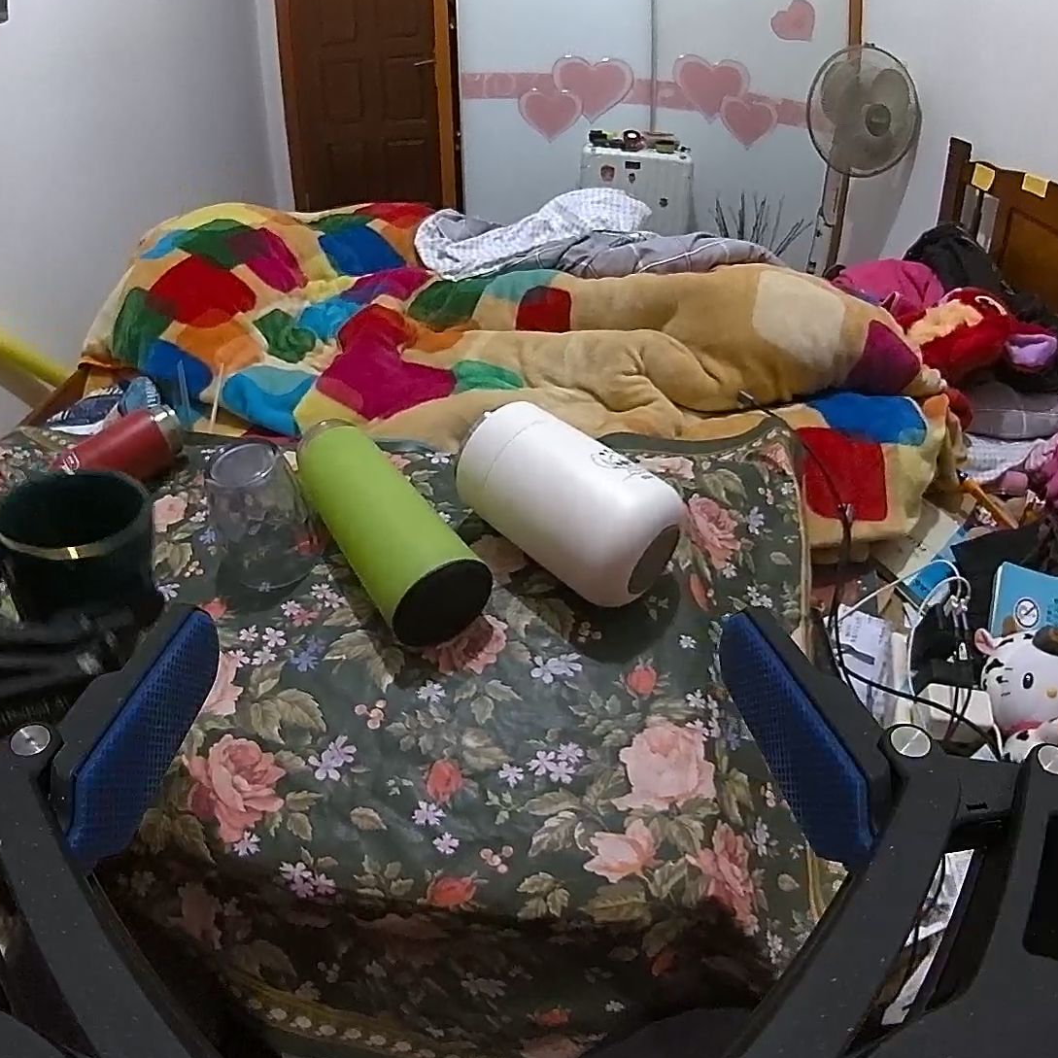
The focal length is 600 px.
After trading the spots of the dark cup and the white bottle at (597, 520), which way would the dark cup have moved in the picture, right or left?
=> right
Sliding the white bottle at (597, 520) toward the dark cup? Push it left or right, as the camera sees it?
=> left
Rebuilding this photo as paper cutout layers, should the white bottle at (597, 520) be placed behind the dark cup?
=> yes
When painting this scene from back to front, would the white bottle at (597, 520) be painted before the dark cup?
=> yes
